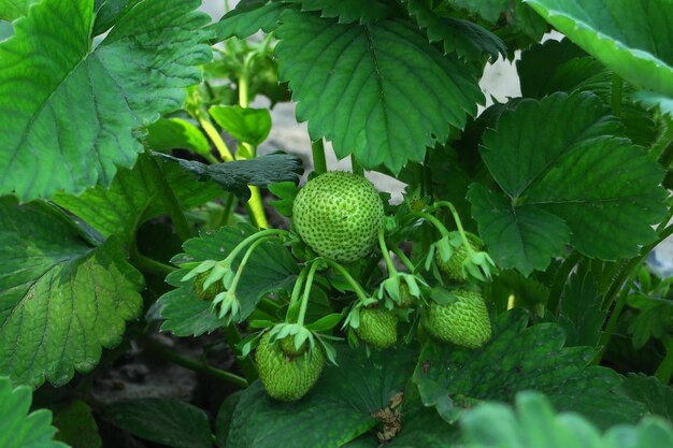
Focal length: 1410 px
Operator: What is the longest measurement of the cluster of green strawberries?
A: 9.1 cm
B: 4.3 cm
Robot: A
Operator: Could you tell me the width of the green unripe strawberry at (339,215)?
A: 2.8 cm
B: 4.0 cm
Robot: A
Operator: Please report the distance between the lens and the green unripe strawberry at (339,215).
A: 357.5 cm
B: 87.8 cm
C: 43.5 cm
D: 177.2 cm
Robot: C
